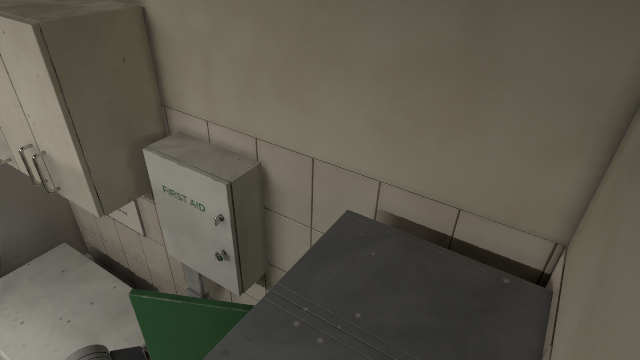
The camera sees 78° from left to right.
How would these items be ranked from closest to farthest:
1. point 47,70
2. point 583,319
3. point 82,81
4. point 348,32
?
1. point 583,319
2. point 348,32
3. point 47,70
4. point 82,81

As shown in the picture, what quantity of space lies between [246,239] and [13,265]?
5.346ft

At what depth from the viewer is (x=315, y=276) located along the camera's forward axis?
0.764m

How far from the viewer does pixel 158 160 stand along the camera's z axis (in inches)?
48.02

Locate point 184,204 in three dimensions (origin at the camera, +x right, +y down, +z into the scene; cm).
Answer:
(-43.2, 7.8, 125.6)

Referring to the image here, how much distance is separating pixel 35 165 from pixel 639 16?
1.539 m

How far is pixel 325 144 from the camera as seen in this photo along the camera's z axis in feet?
3.378

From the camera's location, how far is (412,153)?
902 millimetres

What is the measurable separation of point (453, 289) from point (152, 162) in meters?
0.963

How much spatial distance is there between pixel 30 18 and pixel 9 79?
0.278 meters

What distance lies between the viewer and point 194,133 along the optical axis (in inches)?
51.49

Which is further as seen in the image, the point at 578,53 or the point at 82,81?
the point at 82,81

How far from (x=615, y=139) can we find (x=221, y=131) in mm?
986

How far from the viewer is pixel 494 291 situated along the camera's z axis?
747mm

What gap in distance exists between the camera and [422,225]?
0.975m

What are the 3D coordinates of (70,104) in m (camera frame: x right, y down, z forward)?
(-0.682, -0.206, 1.078)

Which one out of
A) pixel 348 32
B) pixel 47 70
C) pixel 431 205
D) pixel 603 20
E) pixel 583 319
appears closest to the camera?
pixel 583 319

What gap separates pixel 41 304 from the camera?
71.97 inches

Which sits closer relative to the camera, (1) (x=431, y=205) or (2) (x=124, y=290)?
(1) (x=431, y=205)

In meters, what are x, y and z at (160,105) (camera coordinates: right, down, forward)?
(-0.537, -0.251, 1.328)

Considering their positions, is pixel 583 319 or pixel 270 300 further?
pixel 270 300

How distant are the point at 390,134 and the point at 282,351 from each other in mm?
522

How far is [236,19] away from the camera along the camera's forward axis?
1001 mm
